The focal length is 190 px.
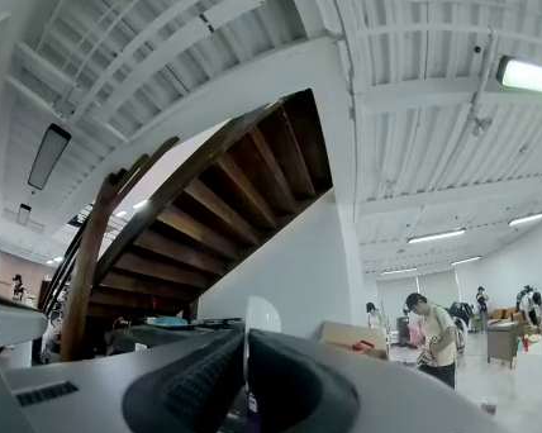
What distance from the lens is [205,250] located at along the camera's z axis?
5.801 feet

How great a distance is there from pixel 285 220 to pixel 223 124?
1.219m

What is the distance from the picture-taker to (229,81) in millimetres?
952

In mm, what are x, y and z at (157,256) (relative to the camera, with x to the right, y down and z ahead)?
(-950, 325, 1412)

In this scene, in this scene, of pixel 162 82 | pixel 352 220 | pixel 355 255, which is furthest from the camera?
pixel 352 220

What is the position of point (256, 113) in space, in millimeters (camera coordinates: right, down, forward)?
(-79, -636, 1111)

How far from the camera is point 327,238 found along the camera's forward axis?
197.0 centimetres

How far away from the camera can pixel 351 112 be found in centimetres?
117.7

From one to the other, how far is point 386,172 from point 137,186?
2.535 metres

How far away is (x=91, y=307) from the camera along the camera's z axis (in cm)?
121.1

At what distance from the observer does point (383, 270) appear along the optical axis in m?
4.648

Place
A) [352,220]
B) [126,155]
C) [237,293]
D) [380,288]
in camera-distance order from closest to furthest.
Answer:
1. [126,155]
2. [237,293]
3. [352,220]
4. [380,288]

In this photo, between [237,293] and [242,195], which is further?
[237,293]

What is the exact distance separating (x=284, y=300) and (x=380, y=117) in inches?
74.59

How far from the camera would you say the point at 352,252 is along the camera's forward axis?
6.991ft

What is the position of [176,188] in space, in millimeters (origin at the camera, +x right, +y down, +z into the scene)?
(-576, -185, 1090)

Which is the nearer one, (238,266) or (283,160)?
(283,160)

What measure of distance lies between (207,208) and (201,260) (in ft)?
2.280

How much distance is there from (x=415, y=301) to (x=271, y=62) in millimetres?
2545

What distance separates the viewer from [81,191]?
1.761 metres

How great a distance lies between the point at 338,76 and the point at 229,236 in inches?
61.13

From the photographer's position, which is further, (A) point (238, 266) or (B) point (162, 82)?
(A) point (238, 266)

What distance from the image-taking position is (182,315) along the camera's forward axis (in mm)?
2065
